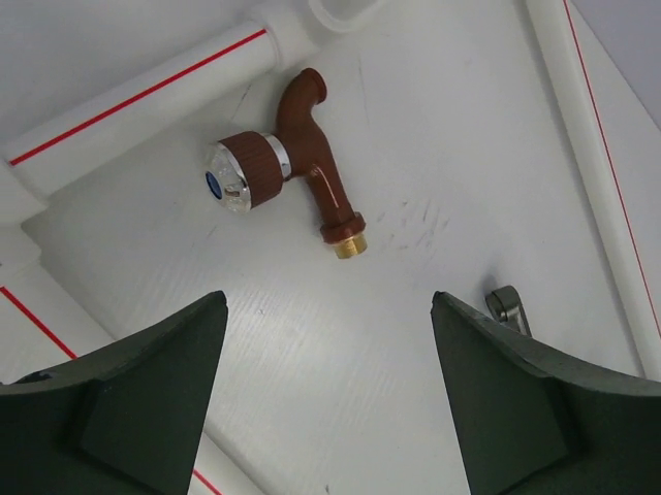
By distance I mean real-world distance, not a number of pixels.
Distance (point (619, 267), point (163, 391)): 44 centimeters
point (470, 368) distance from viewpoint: 11 centimeters
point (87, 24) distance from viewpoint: 19 centimeters
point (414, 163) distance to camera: 28 centimeters
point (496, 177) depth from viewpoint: 32 centimeters
